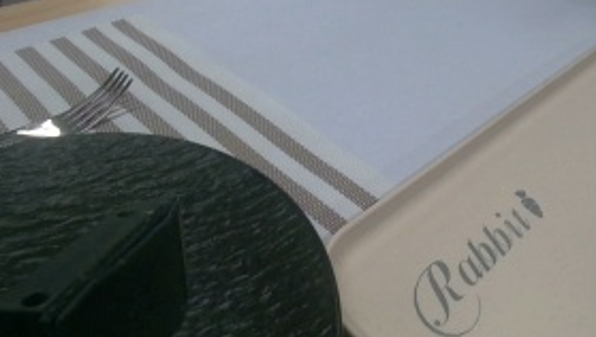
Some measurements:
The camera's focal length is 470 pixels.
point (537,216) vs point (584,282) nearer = point (584,282)
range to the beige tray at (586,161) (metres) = 0.26
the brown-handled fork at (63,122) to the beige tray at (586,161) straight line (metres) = 0.31
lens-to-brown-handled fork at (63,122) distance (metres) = 0.28
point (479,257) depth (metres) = 0.21
